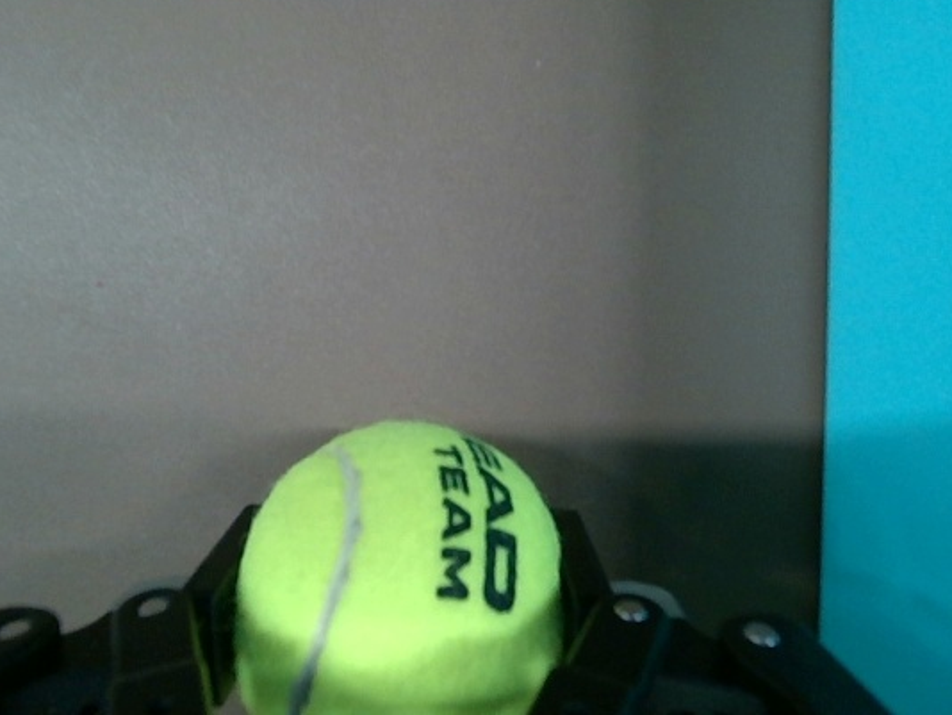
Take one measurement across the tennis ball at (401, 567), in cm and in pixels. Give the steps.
Actual size ≈ 5.7 cm
Opposite edges: (239, 567), (560, 567)
Size in the image = 560 - 239 = 321 px
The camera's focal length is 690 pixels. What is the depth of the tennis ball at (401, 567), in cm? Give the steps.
Depth = focal length × actual size / size in the image = 690 × 5.7 / 321 = 12.3 cm
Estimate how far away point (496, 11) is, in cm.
17.5
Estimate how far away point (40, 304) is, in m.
0.16
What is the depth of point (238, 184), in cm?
16.9
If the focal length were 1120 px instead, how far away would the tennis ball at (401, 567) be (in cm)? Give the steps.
Depth = focal length × actual size / size in the image = 1120 × 5.7 / 321 = 19.9 cm
